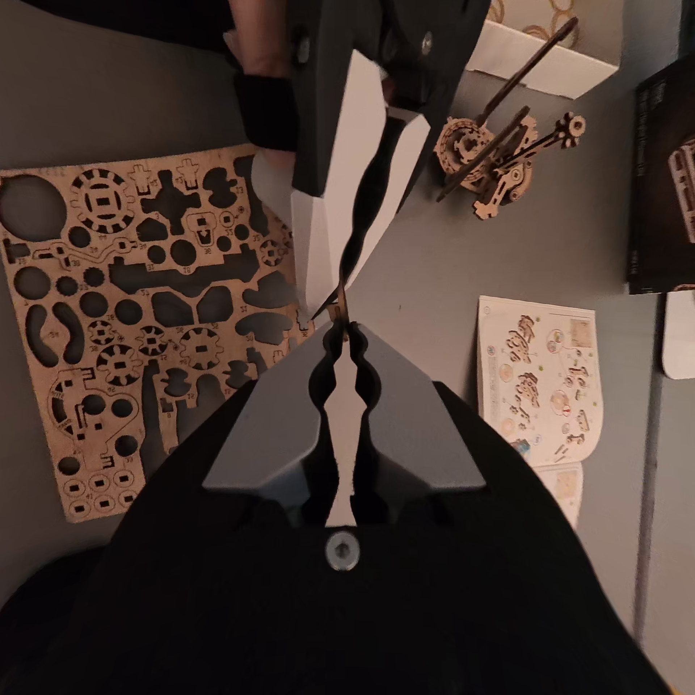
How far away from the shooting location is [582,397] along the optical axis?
0.882 feet

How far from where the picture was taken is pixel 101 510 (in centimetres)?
16.5

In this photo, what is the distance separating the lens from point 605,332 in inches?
11.56

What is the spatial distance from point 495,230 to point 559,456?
8.39 inches

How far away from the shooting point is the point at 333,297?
14.8 cm

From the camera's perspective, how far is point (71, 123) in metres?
0.150

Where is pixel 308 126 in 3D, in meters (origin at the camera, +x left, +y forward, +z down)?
(0.012, 0.090, -0.068)

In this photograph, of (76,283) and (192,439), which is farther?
(76,283)

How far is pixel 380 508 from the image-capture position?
8.61 inches

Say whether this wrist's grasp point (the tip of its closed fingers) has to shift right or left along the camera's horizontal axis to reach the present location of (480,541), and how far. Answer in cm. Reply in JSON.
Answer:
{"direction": "right", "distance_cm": 2.5}

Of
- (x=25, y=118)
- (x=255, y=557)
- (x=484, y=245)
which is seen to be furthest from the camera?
(x=484, y=245)

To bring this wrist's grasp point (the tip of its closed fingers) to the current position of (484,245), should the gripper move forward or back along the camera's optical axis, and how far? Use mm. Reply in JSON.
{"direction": "forward", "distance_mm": 86}

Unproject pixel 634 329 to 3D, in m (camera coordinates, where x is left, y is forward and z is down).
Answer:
(-0.302, 0.307, -0.019)

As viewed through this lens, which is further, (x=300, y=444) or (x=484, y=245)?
(x=484, y=245)

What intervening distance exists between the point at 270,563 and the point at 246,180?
163 millimetres

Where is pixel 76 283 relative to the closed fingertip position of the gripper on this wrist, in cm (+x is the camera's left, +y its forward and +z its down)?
(14.2, 0.2, -2.1)

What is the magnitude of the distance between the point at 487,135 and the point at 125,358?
0.280 meters

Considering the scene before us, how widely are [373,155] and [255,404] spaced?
0.102 meters

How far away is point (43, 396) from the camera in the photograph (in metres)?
0.153

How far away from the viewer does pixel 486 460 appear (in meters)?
0.069

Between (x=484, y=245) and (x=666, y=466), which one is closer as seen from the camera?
(x=484, y=245)

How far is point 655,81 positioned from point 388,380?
41.1 centimetres

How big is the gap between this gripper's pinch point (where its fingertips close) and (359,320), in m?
0.057

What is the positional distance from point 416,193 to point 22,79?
223 mm

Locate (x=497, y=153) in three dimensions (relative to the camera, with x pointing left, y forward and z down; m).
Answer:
(-0.110, 0.213, -0.142)

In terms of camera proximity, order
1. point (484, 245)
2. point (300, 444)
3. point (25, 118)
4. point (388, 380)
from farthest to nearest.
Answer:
point (484, 245) → point (25, 118) → point (388, 380) → point (300, 444)

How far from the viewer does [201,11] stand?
154mm
